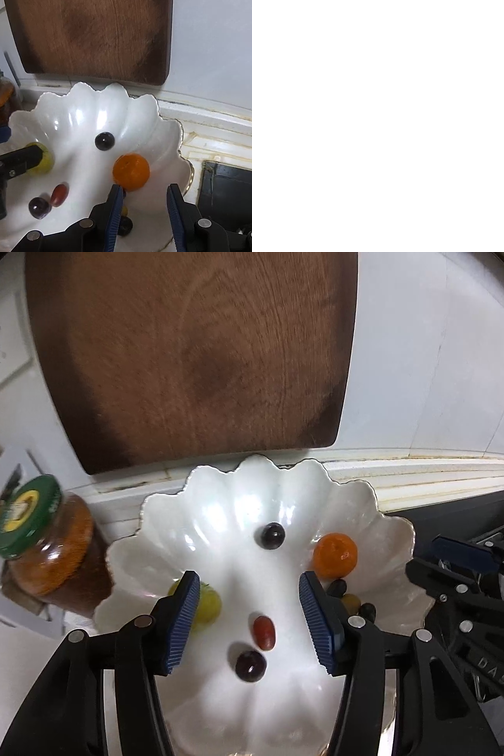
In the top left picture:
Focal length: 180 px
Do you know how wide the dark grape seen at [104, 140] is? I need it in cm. I'd say 3.0cm.
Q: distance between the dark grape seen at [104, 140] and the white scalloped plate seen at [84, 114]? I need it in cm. I get 6.9cm.
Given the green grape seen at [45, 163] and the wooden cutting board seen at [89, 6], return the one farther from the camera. The green grape is farther.
